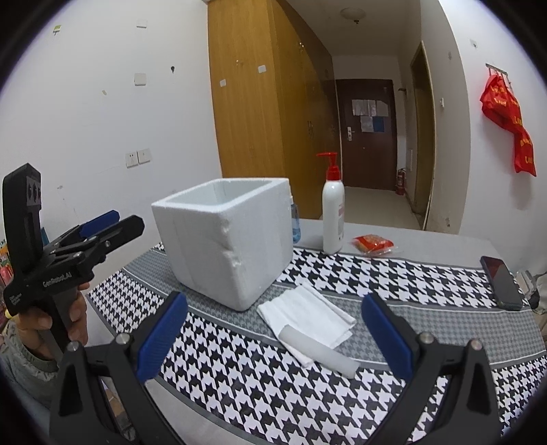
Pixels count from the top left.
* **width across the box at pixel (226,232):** 22.6 cm.
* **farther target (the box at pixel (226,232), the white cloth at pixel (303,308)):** The white cloth.
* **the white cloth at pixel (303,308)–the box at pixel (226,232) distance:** 15.1 cm.
